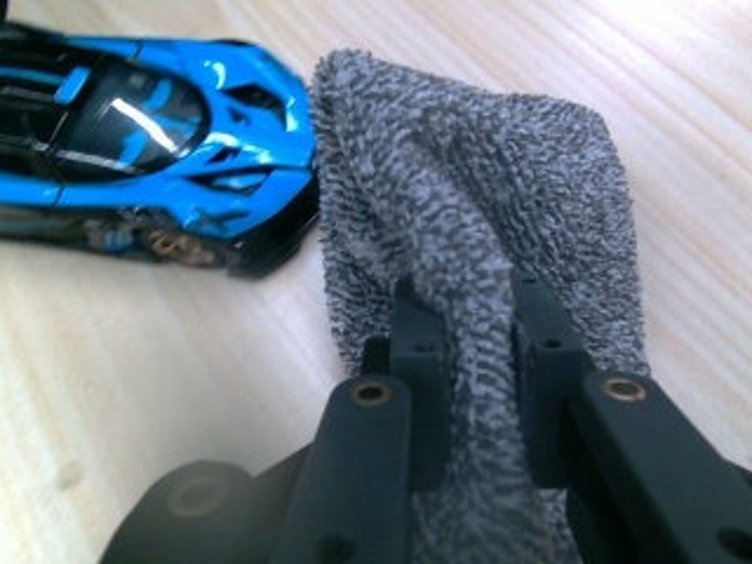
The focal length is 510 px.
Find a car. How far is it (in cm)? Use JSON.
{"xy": [118, 146], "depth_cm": 13.2}
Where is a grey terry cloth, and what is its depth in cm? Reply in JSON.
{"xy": [473, 175], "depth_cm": 10.2}
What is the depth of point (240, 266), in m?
0.14
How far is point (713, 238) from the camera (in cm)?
14.9
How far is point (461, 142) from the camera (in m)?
0.10
